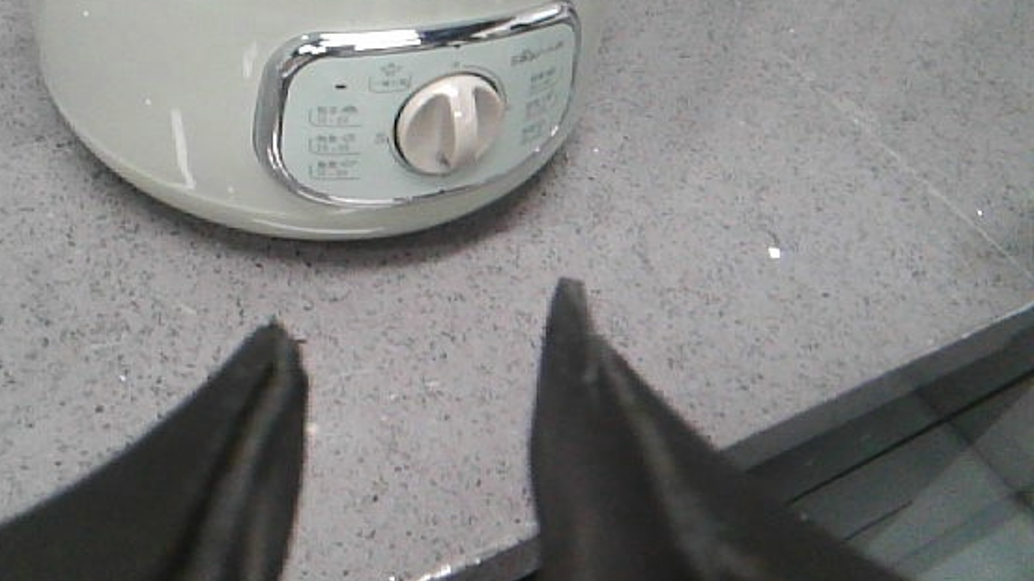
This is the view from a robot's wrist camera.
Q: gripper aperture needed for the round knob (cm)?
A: 3.9 centimeters
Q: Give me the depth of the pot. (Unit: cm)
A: 29.4 centimeters
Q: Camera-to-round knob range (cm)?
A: 30.8 centimeters
